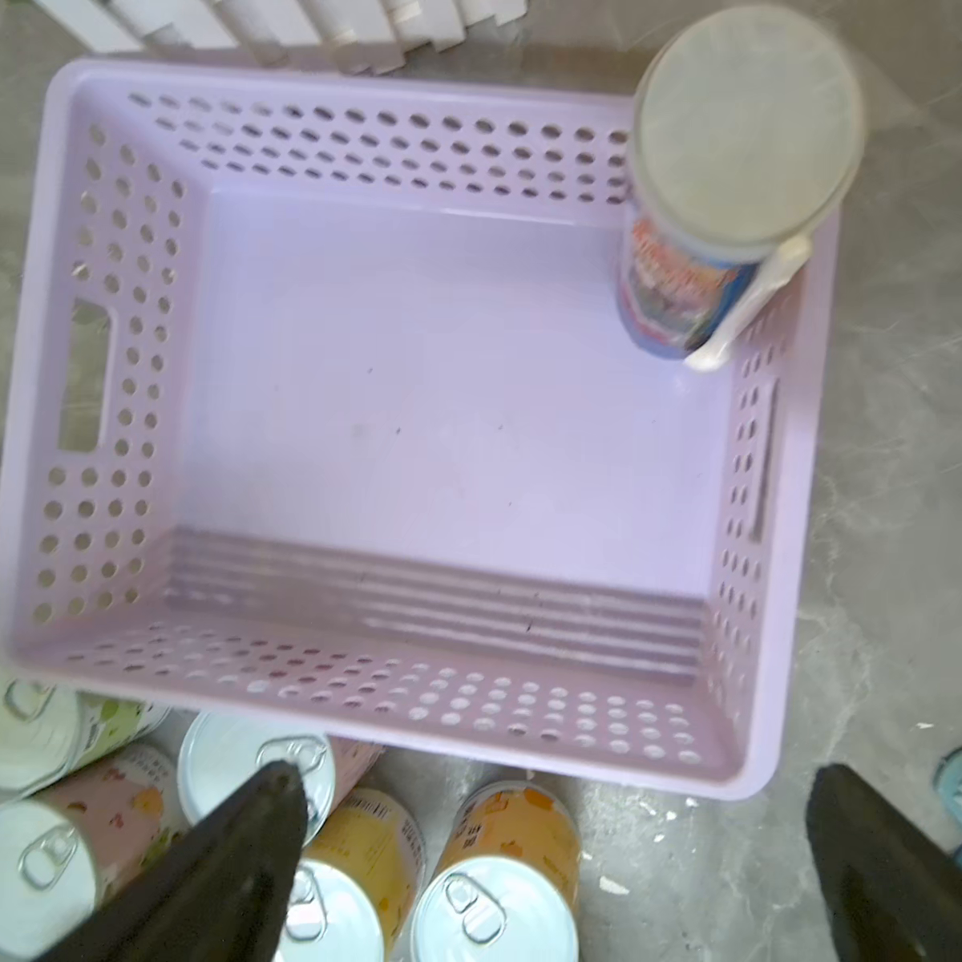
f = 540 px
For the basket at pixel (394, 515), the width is 13.5in.
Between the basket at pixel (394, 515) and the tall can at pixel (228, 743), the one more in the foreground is the tall can.
